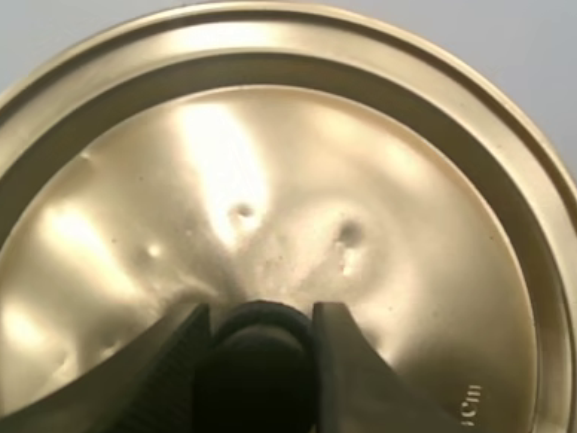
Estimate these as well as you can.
Judging by eye, the surface at (x=223, y=432) is 11.3cm from the camera.
From where the picture was taken, the surface at (x=549, y=34) is about 38.5cm away.
The difference in camera distance, the surface at (x=26, y=26) minus the surface at (x=289, y=409), is 28.8cm.
